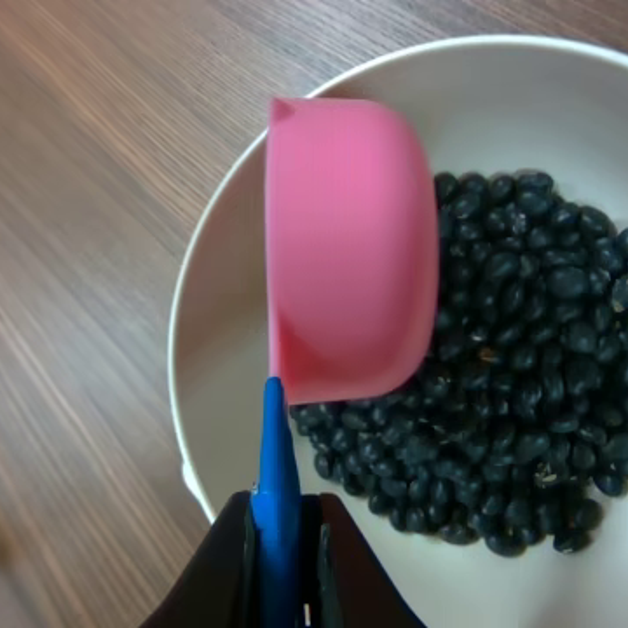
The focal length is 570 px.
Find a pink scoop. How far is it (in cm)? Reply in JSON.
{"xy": [351, 215], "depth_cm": 10.4}
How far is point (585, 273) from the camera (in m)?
0.174
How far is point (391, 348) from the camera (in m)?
0.111
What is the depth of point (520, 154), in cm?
17.9
